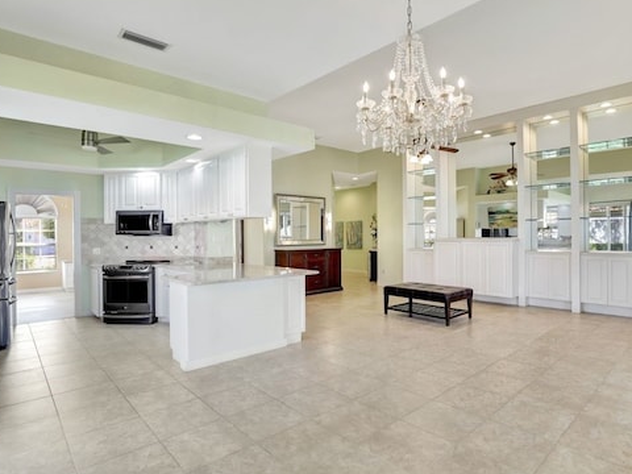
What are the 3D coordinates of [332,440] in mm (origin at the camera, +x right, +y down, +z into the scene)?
(108, 1258, 2291)

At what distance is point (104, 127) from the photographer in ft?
12.7

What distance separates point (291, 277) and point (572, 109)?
5140 mm

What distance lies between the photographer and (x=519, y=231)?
630cm

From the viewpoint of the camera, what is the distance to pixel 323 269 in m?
8.45

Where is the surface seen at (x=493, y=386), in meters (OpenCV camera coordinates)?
(1.48, 1.24, 3.00)

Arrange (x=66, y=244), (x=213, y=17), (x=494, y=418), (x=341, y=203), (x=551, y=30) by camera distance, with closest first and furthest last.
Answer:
1. (x=494, y=418)
2. (x=213, y=17)
3. (x=551, y=30)
4. (x=66, y=244)
5. (x=341, y=203)

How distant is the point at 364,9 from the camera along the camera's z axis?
9.23 feet

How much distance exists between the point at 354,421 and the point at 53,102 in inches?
135

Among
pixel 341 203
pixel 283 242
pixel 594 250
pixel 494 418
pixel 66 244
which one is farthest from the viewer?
pixel 341 203

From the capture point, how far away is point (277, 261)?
8.02m

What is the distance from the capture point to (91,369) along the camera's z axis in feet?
12.4

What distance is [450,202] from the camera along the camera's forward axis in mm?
7393

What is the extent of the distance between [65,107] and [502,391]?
14.2 feet

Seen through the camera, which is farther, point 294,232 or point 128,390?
point 294,232

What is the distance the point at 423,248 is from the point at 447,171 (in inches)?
65.5

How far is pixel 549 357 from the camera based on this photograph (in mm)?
3649

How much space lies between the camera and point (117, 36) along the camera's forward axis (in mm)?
3220

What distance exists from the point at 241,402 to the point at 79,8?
3.17m

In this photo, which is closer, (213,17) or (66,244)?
(213,17)

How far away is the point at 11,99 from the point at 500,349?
506 centimetres

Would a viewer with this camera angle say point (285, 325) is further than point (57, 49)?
Yes

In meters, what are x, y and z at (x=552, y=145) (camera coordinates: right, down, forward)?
(5.11, -1.97, 7.73)
